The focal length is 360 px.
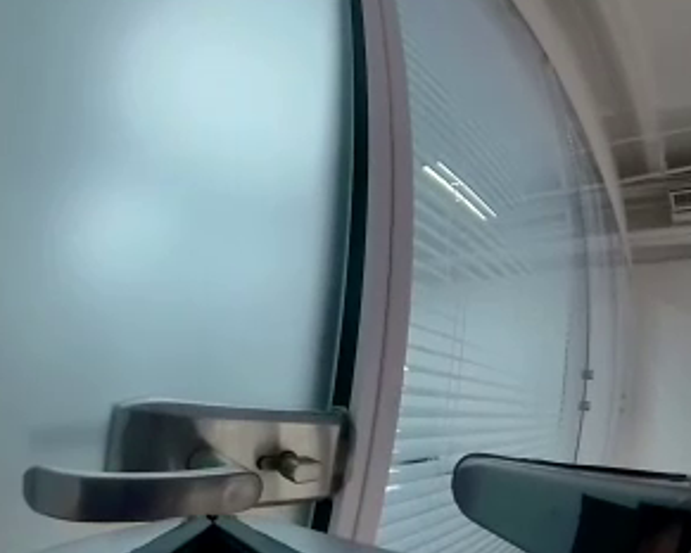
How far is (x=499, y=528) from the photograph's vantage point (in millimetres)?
123

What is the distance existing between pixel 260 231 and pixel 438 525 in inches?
17.10

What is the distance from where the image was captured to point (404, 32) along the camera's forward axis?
0.480 meters

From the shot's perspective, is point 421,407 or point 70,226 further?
point 421,407

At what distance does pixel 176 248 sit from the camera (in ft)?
0.713

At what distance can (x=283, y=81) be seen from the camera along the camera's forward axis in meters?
0.316

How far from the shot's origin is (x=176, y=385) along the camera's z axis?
203 millimetres

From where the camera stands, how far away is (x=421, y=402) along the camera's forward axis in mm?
392

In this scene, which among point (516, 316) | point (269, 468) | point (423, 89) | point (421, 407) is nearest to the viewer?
point (269, 468)

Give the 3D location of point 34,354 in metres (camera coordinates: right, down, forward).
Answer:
(-0.164, 0.038, 0.140)

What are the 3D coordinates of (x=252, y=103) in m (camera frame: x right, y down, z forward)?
(-0.067, -0.145, 0.285)

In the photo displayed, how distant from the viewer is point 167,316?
8.08 inches

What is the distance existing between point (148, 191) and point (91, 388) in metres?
0.132

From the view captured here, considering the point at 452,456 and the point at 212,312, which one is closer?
the point at 212,312

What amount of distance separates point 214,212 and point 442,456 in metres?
0.387

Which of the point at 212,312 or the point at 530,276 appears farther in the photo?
the point at 530,276

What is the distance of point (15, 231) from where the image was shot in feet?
0.468

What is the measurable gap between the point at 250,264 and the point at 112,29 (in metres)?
0.204

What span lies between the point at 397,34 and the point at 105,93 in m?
0.372

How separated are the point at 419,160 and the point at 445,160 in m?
0.067

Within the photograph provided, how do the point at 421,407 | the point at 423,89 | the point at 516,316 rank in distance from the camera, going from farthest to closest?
1. the point at 516,316
2. the point at 423,89
3. the point at 421,407

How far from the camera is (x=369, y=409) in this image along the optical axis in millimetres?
299

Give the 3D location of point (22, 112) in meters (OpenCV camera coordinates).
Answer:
(-0.179, -0.111, 0.152)
